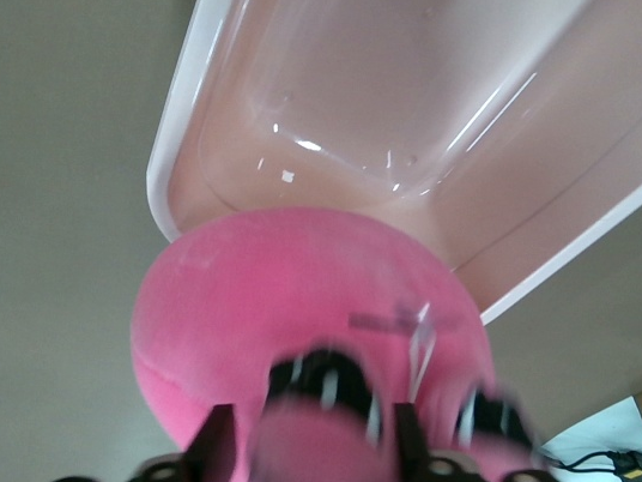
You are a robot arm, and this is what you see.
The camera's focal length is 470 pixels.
**How far off is the box at <355, 74> from whoever took this picture?
(A) 26.9 inches
(B) 53.1 inches
(C) 6.9 inches
(D) 13.6 inches**
(D)

**distance camera the surface at <506, 320>
(A) 31.6 inches
(B) 20.8 inches
(C) 13.7 inches**
(B)

**Depth comparison between the surface at <86, 167> and the toy at <283, 291>: which is farther?
(A) the toy at <283, 291>
(B) the surface at <86, 167>**
(B)

**In the actual world, the box at <355, 74> is how far from the toy at <283, 291>?
(A) 8.4 inches
(B) 17.7 inches**
(A)

**What is the direct line distance between the surface at <526, 235> and the surface at <506, 320>?
(A) 6.0 inches
(B) 10.3 inches
(C) 3.5 inches
(D) 2.0 inches**
(B)

**please estimate depth for the surface at <430, 443>
(A) 6.4 inches
(B) 3.0 inches**
(A)

**In this picture, how far from the camera is the surface at <18, 197>?
(A) 36.2 inches
(B) 17.8 inches**
(B)

**Of the surface at <238, 157> and the surface at <186, 305>, which lies nearer to the camera?
(A) the surface at <186, 305>
(B) the surface at <238, 157>**
(A)

